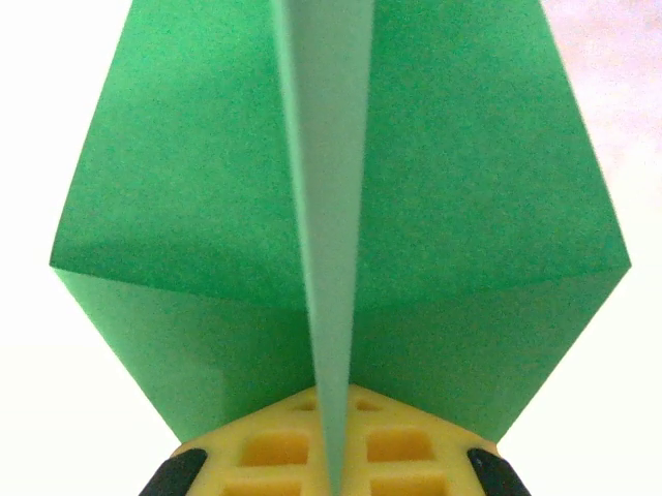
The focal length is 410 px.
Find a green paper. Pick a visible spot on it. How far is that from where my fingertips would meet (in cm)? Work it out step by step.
Where the fingertips would meet: pixel (333, 406), depth ≈ 9.3 cm
Green paper: pixel (492, 252), depth ≈ 6.7 cm
Ahead = object depth - fingertip depth = 6.7 - 9.3 = -2.6 cm
Right of the fingertips ≈ 2.6 cm
Down from the fingertips ≈ -3.5 cm
Distance = √(ahead² + right² + down²) = √((-2.6)² + 2.6² + (-3.5)²) = 5.1 cm
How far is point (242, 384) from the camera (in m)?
0.084
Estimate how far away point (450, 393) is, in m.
0.089
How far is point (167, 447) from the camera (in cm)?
18.8
